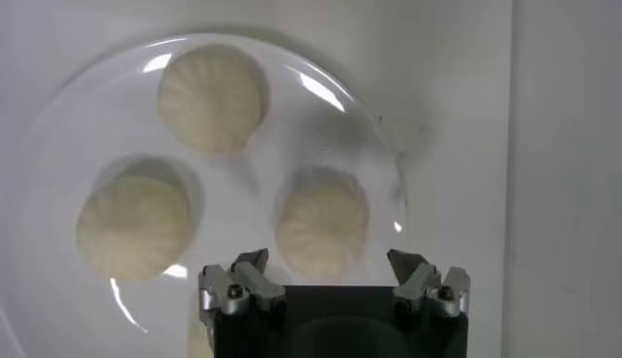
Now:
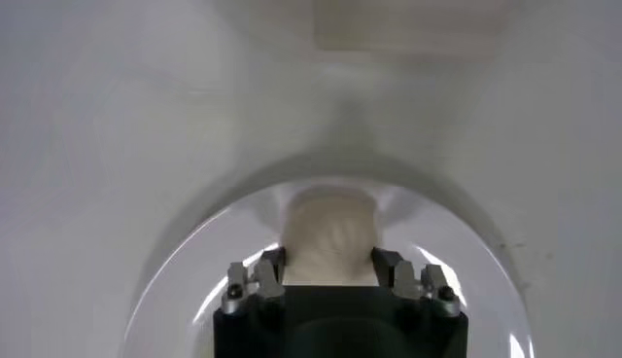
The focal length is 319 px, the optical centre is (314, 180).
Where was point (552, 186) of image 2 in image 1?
[424, 69]
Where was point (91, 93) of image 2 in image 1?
out of view
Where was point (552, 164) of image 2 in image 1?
[423, 50]
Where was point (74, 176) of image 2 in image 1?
out of view
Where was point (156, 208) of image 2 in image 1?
[32, 78]
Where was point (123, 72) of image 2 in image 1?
out of view
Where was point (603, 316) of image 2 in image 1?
[471, 185]
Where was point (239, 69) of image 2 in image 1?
out of view
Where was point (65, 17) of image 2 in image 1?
out of view
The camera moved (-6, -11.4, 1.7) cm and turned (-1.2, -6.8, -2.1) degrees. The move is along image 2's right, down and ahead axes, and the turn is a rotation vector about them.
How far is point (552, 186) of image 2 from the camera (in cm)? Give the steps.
Match in image 1: (424, 69)
Lens distortion: small
Corrected for the turn = (424, 69) rotated by (1.2, 6.8, 2.1) degrees = (474, 61)
Disparity in y = 61 − 186 = -125 px
Pixels from centre = 61 − 180 = -119 px
Depth = (focal length × move down − pixels from centre × move ahead) ÷ disparity = (319 × (-11.4) − (-119) × 1.7) ÷ (-125) = (-3636.6 − (-202.3)) ÷ (-125) = -3434.3 ÷ (-125) = 27.5 cm
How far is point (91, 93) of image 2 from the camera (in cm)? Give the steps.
Match in image 1: out of view, so can't triangulate
Depth by eye ≈ 24.7 cm
